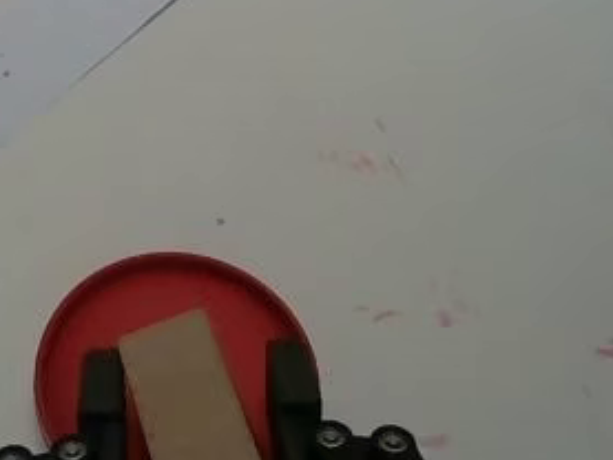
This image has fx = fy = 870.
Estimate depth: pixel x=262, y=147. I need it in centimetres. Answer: about 26.0cm
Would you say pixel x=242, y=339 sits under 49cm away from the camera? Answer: yes
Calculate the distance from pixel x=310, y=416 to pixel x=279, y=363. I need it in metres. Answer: about 0.012m
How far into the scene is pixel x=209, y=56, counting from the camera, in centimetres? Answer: about 27.6cm
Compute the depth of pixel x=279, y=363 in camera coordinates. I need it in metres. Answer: about 0.169m
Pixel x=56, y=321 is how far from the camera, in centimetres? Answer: about 19.9cm
